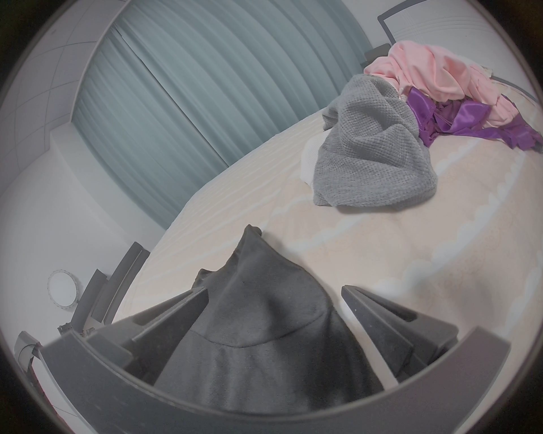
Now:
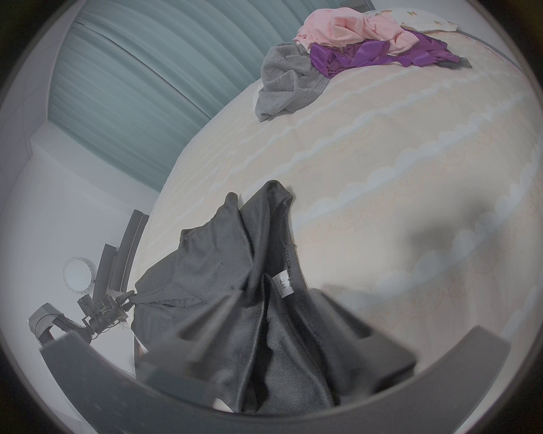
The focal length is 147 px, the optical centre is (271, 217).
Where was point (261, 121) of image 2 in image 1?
[322, 206]
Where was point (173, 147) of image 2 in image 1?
[186, 188]
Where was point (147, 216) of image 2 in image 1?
[147, 251]
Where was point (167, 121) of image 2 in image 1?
[184, 159]
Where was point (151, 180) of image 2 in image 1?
[158, 215]
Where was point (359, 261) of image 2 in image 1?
out of view
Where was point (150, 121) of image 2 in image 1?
[167, 156]
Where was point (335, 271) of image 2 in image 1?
out of view
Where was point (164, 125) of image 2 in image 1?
[180, 163]
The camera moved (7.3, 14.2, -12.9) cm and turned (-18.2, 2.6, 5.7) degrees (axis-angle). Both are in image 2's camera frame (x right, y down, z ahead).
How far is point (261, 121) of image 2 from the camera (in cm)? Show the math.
Match in image 1: (322, 206)
Lens distortion: too large to triangulate
Depth by eye ≈ 29.3 cm
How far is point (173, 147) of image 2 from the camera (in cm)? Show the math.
Match in image 1: (186, 188)
Lens distortion: too large to triangulate
Depth by eye ≈ 145.4 cm
